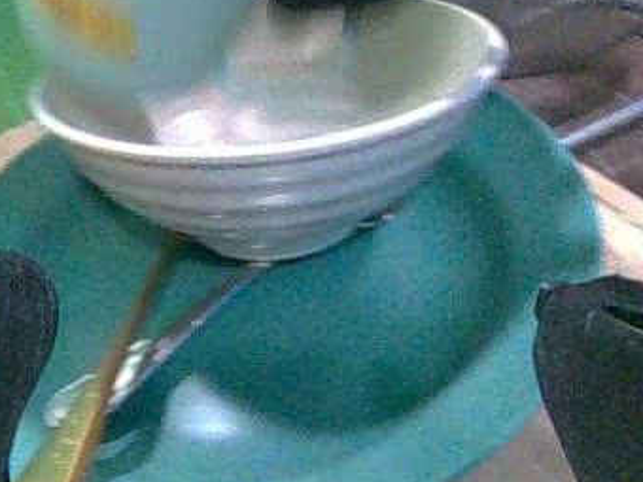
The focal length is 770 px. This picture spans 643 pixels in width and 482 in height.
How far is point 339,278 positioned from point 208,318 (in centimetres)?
4.6

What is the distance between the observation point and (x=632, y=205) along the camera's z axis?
28.2cm

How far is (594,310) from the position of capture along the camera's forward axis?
92 millimetres

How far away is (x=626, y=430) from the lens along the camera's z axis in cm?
8.4

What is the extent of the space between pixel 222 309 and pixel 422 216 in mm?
77

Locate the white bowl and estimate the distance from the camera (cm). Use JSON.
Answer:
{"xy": [277, 155], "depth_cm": 19.3}

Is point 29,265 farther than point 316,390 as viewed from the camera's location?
No

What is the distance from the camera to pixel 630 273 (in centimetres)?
25.9

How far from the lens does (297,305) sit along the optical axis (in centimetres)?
26.1

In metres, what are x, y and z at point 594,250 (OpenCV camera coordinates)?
(0.075, 0.003, 0.225)

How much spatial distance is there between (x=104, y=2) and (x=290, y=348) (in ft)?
0.392

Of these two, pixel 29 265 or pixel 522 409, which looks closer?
pixel 29 265

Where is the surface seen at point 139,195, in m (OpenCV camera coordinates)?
(-0.051, -0.012, 0.212)

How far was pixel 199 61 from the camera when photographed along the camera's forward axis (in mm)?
234

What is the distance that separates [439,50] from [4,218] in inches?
6.74

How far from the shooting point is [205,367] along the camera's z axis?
0.810ft

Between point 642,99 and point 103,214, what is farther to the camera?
point 642,99

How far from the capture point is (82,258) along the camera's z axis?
281 millimetres
